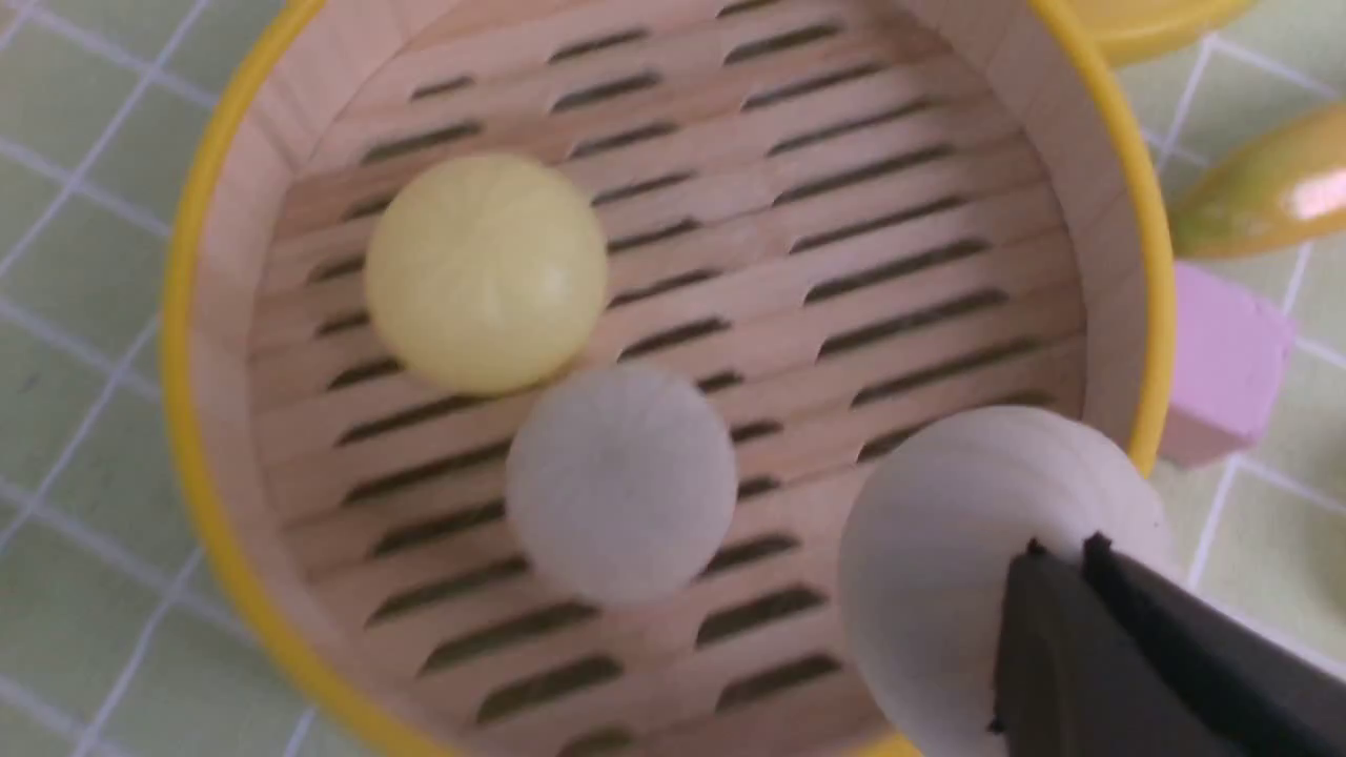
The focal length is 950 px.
> width check, the off-white bun at 624,471 vs 7 cm: is it wider
A. Yes
B. No
B
> Which of the off-white bun at 624,471 and the steamer basket is the camera farther from?
A. the off-white bun
B. the steamer basket
B
